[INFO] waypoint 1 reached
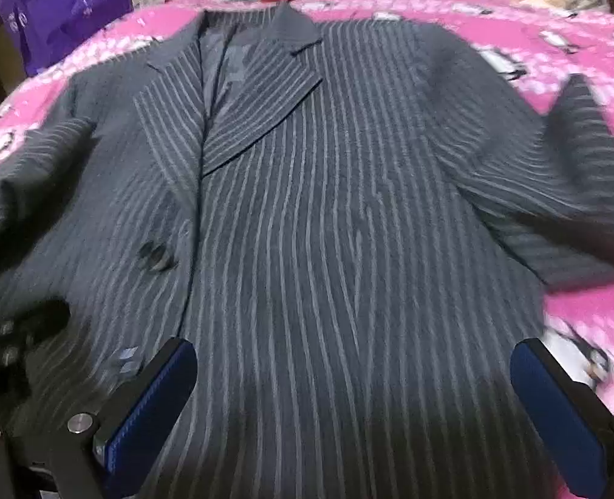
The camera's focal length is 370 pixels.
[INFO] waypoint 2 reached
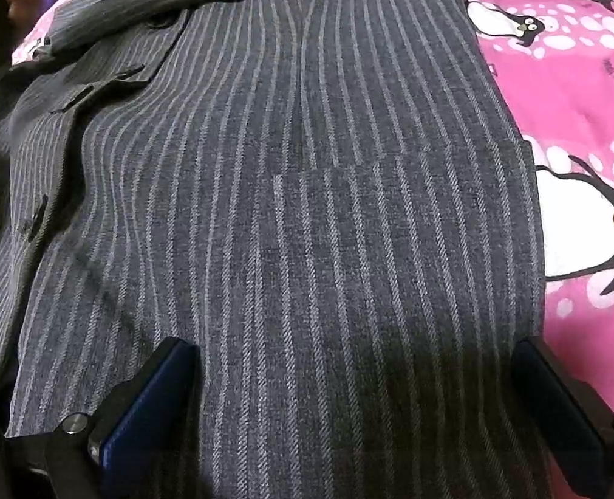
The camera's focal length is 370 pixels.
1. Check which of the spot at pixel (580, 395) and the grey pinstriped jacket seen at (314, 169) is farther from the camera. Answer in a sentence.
The grey pinstriped jacket seen at (314, 169) sits farther back.
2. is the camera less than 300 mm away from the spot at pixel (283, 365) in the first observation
yes
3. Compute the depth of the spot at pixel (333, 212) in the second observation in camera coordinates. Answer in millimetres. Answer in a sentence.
Its depth is about 111 mm.
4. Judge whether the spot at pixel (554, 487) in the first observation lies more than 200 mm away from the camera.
no
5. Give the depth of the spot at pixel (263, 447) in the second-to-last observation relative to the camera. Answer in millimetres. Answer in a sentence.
I'd say 142 mm.
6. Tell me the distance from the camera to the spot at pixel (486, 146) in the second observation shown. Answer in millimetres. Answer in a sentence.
That's 110 mm.
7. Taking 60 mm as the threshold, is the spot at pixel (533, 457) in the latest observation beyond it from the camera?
yes
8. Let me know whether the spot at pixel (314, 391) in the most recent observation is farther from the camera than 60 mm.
yes
